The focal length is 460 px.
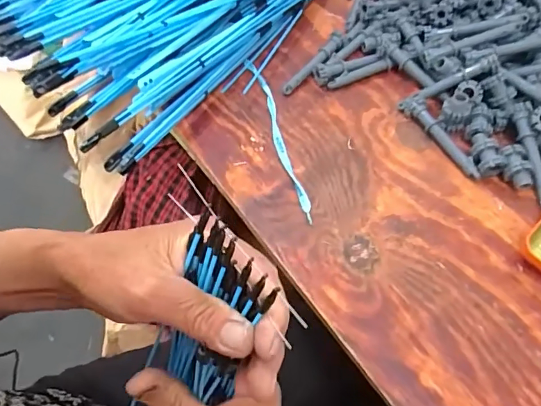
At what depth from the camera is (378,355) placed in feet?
1.102

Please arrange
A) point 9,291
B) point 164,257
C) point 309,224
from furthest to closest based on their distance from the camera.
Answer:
point 309,224, point 9,291, point 164,257

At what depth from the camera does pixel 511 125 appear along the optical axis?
434 millimetres

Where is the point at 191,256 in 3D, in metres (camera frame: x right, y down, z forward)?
(-0.042, 0.029, 0.245)

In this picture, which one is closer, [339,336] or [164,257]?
[164,257]

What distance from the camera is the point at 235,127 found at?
0.454 meters

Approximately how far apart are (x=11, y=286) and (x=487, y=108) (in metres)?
0.421

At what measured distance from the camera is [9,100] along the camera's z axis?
4.586ft

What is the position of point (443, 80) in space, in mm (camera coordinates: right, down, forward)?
(170, -120, 454)

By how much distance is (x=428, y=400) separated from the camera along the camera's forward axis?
31.8 cm

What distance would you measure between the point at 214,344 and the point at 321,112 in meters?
0.295

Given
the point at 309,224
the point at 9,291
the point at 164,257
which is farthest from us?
the point at 309,224

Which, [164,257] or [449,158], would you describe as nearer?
[164,257]

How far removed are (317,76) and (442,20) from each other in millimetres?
151

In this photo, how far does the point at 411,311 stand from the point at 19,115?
4.627 feet

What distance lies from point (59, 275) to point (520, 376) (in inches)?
12.42

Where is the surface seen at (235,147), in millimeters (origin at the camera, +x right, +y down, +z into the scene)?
(-33, -53, 440)

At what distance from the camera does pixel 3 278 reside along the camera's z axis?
0.294 metres

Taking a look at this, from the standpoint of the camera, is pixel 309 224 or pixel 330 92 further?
pixel 330 92

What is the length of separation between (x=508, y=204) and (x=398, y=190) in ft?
0.309

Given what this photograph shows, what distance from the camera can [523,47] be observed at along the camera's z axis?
45.1 centimetres

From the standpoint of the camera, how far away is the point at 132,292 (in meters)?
0.232

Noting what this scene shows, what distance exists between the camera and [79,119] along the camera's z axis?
0.437 meters
